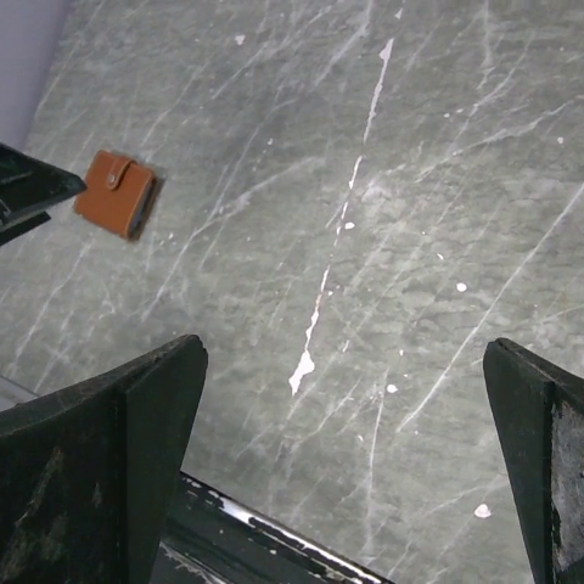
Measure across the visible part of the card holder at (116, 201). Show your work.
Actual size ≈ 8.1 cm
Edges: (103, 228), (132, 159)
Apparent size = √((132 − 103)² + (228 − 159)²) = 75 px
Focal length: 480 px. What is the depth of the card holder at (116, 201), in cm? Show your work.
Depth = focal length × actual size ÷ apparent size = 480 × 8.1 ÷ 75 = 51.8 cm
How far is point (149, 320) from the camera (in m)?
0.488
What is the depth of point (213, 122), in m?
0.500
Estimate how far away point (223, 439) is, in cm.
42.7
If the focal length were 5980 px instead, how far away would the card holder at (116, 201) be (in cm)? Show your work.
Depth = focal length × actual size ÷ apparent size = 5980 × 8.1 ÷ 75 = 645.8 cm
